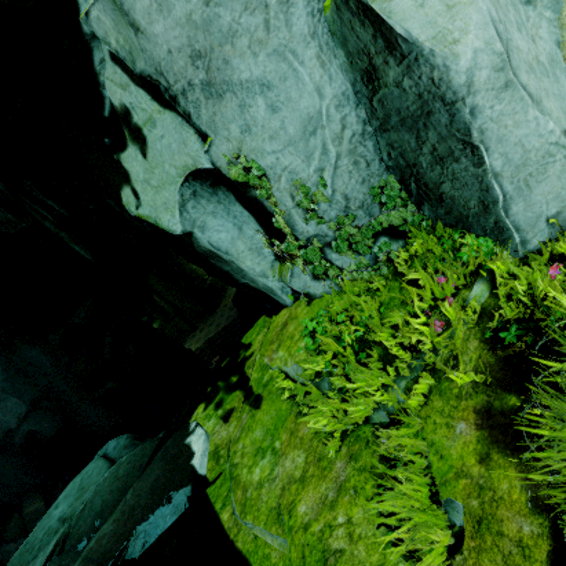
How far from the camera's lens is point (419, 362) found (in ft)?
12.5

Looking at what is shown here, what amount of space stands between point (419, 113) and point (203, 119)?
2.14 meters

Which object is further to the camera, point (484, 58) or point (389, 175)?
point (389, 175)

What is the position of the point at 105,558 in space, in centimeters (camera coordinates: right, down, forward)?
(-312, 476, 780)

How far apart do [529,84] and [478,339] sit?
2066mm

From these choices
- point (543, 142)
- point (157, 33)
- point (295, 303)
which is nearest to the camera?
point (543, 142)

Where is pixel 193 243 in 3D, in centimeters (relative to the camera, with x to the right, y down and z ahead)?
(-129, -59, 619)

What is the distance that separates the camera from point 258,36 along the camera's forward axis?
147 inches

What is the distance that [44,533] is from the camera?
12.1 m

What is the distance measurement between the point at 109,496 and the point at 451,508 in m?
9.44

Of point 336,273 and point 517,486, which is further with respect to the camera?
point 336,273

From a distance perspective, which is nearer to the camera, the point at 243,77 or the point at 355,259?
the point at 243,77

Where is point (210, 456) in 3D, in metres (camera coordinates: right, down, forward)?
(-1.30, 3.00, 7.85)

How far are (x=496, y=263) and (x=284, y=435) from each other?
3302 millimetres

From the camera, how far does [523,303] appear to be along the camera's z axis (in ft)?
12.5

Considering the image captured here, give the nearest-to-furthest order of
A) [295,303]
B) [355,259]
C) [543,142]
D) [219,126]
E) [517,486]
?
1. [517,486]
2. [543,142]
3. [219,126]
4. [355,259]
5. [295,303]

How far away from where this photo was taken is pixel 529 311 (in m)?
3.59

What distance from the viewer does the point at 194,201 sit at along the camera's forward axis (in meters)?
5.62

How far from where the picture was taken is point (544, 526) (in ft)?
9.27

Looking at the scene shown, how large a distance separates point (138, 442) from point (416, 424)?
12380 millimetres

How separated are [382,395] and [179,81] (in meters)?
3.69

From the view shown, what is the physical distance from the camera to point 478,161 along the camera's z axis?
143 inches

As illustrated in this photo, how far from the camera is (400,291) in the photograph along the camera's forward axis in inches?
187
